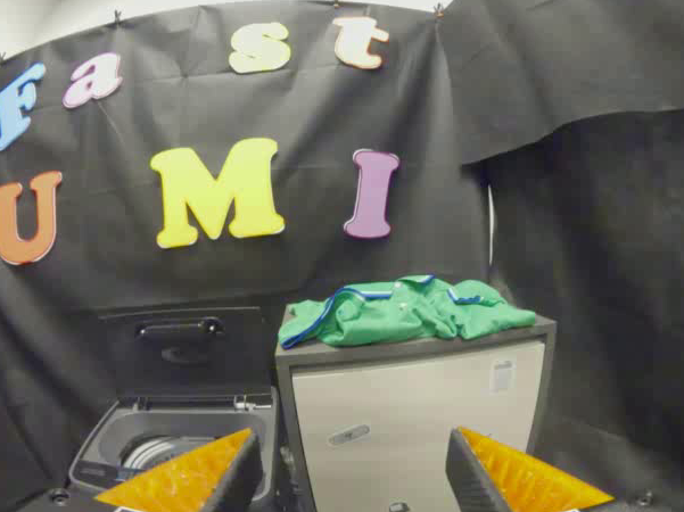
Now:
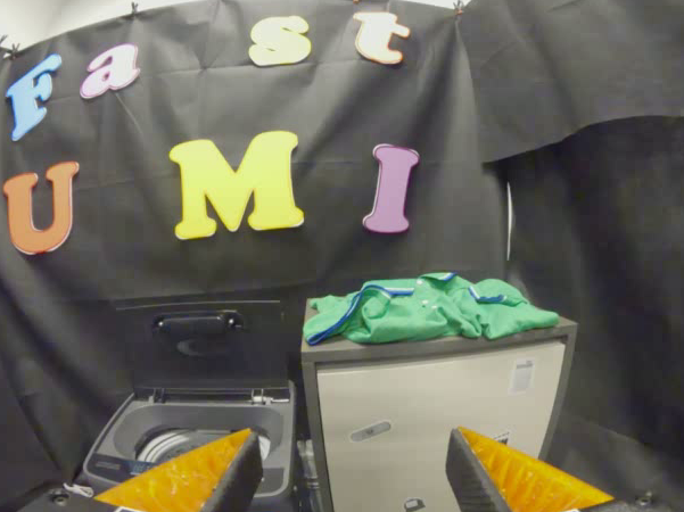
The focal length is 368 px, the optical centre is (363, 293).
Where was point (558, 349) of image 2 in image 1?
[538, 349]
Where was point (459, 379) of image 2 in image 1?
[436, 381]
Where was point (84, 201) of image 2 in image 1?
[68, 211]
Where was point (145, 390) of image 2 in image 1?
[129, 398]
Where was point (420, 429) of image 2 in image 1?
[400, 432]
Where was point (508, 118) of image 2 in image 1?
[485, 119]
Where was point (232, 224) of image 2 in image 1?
[213, 232]
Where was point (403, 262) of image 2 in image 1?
[385, 267]
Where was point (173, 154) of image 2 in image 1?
[154, 162]
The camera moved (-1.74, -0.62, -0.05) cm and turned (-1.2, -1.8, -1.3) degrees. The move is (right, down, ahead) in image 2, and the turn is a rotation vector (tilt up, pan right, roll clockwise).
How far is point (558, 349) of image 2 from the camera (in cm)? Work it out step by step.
In image 1: (538, 349)
Lens distortion: too large to triangulate
Depth by eye: about 45.3 cm
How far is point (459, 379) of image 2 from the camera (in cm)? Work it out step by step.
In image 1: (436, 381)
Lens distortion: too large to triangulate
Depth by eye: about 43.9 cm
